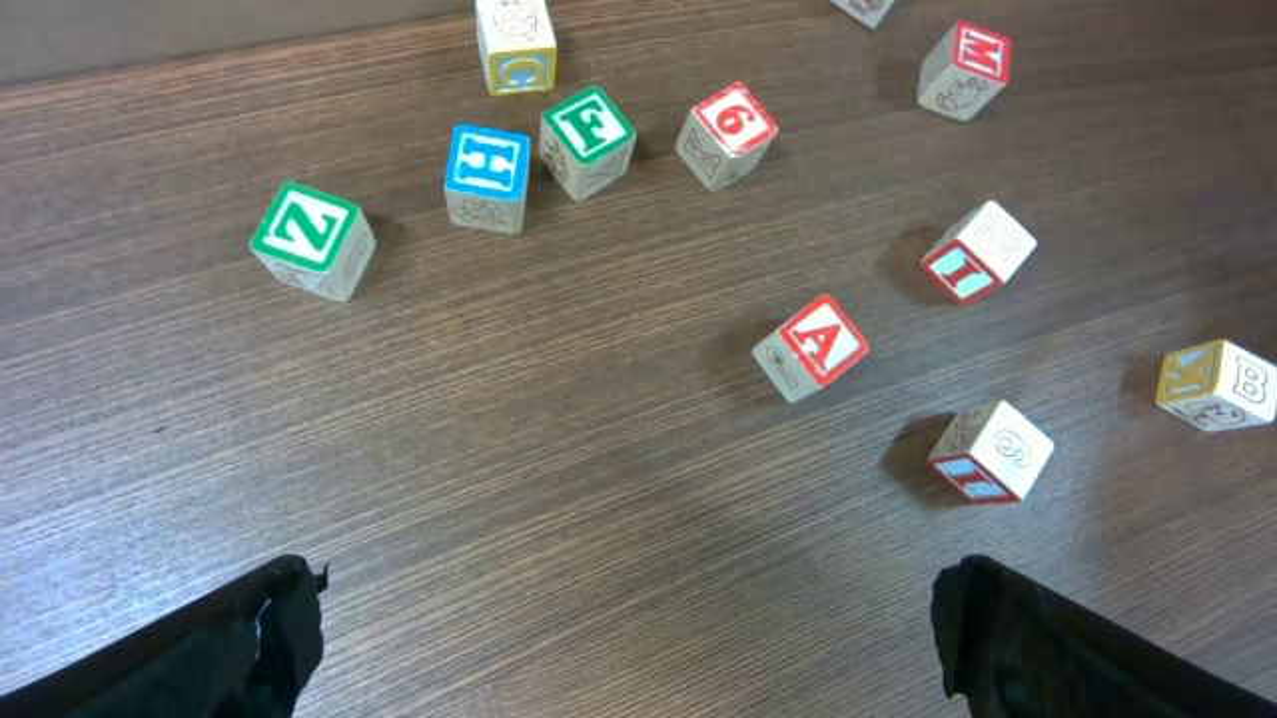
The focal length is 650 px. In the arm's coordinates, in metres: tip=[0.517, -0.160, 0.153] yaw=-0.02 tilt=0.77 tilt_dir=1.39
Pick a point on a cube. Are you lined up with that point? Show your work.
Cube: pixel (813, 344)
Going straight down, the gripper lands at: (569, 569)
Gap right in the picture ≈ 0.091 m
Gap up in the picture ≈ 0.087 m
Picture right, in the arm's axes = (cos(yaw), sin(yaw)) = (cos(-0.02), sin(-0.02)) = (1.000, -0.020)
Picture up, in the arm's axes = (-sin(yaw), cos(yaw)) = (0.020, 1.000)
Move = gap right × picture right + gap up × picture up = 0.091 × (1.000, -0.020) + 0.087 × (0.020, 1.000) = (0.093, 0.085) m
Goal = tip + move = (0.517, -0.160) + (0.093, 0.085) = (0.610, -0.075) m
Length of the move = √(0.093² + 0.085²) = 0.126 m
Lined up (within 0.02 m)? 0.126 ≥ 0.02, so no
